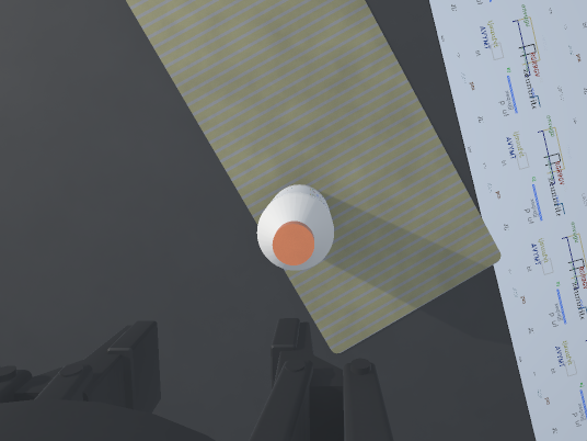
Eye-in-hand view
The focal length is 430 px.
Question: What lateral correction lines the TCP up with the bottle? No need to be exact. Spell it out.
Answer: Right by one centimetre

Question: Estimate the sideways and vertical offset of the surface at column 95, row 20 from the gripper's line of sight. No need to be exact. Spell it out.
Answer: Left by twenty centimetres and up by eighteen centimetres

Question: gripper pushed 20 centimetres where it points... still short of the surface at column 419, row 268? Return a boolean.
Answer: True

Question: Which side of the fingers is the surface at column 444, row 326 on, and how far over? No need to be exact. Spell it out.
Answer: Right by sixteen centimetres

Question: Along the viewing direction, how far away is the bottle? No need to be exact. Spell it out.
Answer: Thirty-one centimetres

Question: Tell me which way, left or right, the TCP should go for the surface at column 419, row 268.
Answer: Right

